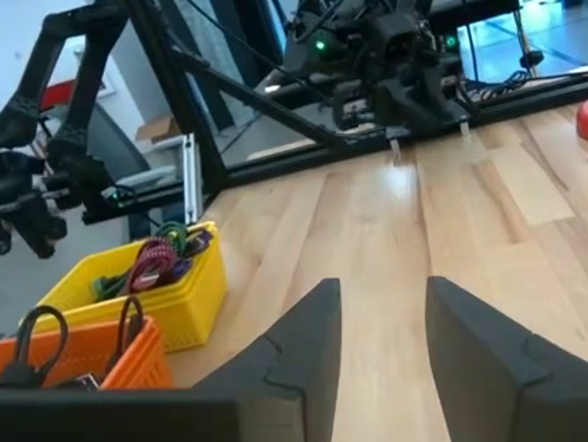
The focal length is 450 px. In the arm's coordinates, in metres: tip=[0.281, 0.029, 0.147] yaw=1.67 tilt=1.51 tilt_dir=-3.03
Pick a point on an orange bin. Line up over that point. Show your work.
Orange bin: pixel (72, 362)
Spot straight below the gripper: below the image
Gap right in the image ≈ -0.260 m
Gap up in the image ≈ 0.176 m
Image right, in the arm's axes = (cos(yaw), sin(yaw)) = (cos(1.67), sin(1.67)) = (-0.099, 0.995)
Image up, in the arm's axes = (-sin(yaw), cos(yaw)) = (-0.995, -0.099)
Move = gap right × image right + gap up × image up = -0.260 × (-0.099, 0.995) + 0.176 × (-0.995, -0.099) = (-0.149, -0.276) m
New position = tip + move = (0.281, 0.029) + (-0.149, -0.276) = (0.132, -0.247) m
Distance to move = √((-0.149)² + (-0.276)²) = 0.314 m
Lined up before moving (within 0.02 m)? 0.314 ≥ 0.02, so no
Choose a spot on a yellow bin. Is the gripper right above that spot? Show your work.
Yellow bin: pixel (169, 288)
Spot straight below the gripper: below the image
Gap right in the image ≈ -0.177 m
Gap up in the image ≈ 0.204 m
Image right, in the arm's axes = (cos(yaw), sin(yaw)) = (cos(1.67), sin(1.67)) = (-0.099, 0.995)
Image up, in the arm's axes = (-sin(yaw), cos(yaw)) = (-0.995, -0.099)
Move = gap right × image right + gap up × image up = -0.177 × (-0.099, 0.995) + 0.204 × (-0.995, -0.099) = (-0.185, -0.196) m
New position = tip + move = (0.281, 0.029) + (-0.185, -0.196) = (0.096, -0.167) m
Distance to move = √((-0.185)² + (-0.196)²) = 0.270 m
Lined up (within 0.02 m)? 0.270 ≥ 0.02, so no
